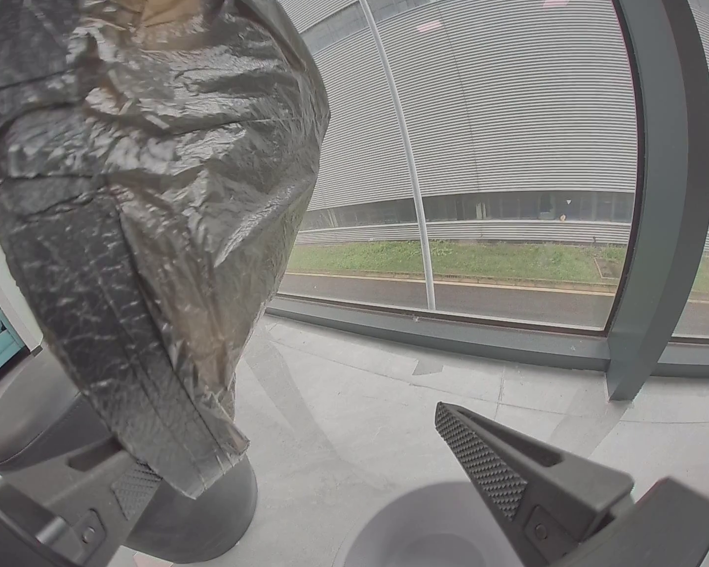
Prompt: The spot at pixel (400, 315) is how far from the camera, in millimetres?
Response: Close to 800 mm.

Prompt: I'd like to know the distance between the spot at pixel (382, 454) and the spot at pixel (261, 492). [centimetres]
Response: approx 27 cm

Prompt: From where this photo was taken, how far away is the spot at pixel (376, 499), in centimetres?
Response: Roughly 41 cm from the viewpoint.

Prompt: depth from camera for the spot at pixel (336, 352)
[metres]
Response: Close to 0.79 m.

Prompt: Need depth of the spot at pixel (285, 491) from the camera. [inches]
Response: The spot at pixel (285, 491) sits about 17 in away.

